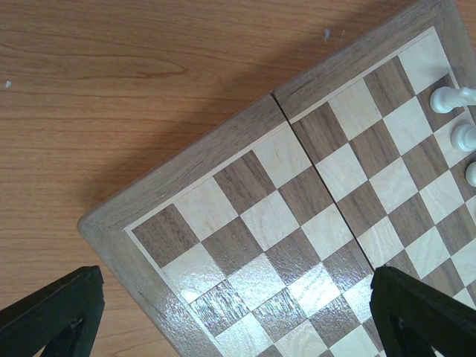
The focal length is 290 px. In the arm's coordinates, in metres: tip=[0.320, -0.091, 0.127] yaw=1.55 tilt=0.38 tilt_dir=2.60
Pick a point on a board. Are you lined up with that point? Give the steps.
Board: at (248, 245)
Going straight down, the gripper lands at: (209, 220)
Gap right in the image ≈ 0.025 m
Gap up in the image ≈ -0.017 m
Image right, in the arm's axes = (cos(yaw), sin(yaw)) = (cos(1.55), sin(1.55)) = (0.021, 1.000)
Image up, in the arm's axes = (-sin(yaw), cos(yaw)) = (-1.000, 0.021)
Move = gap right × image right + gap up × image up = 0.025 × (0.021, 1.000) + (-0.017) × (-1.000, 0.021) = (0.018, 0.025) m
Target = tip + move = (0.320, -0.091) + (0.018, 0.025) = (0.338, -0.066) m
Length of the move = √(0.018² + 0.025²) = 0.031 m
Lined up (within 0.02 m)? 0.031 ≥ 0.02, so no
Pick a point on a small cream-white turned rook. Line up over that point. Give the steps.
Small cream-white turned rook: at (447, 98)
Going straight down, the gripper lands at: (209, 220)
Gap right in the image ≈ 0.160 m
Gap up in the image ≈ 0.079 m
Image right, in the arm's axes = (cos(yaw), sin(yaw)) = (cos(1.55), sin(1.55)) = (0.021, 1.000)
Image up, in the arm's axes = (-sin(yaw), cos(yaw)) = (-1.000, 0.021)
Move = gap right × image right + gap up × image up = 0.160 × (0.021, 1.000) + 0.079 × (-1.000, 0.021) = (-0.076, 0.162) m
Target = tip + move = (0.320, -0.091) + (-0.076, 0.162) = (0.244, 0.071) m
Length of the move = √((-0.076)² + 0.162²) = 0.179 m
Lined up to begin with (within 0.02 m)? 0.179 ≥ 0.02, so no
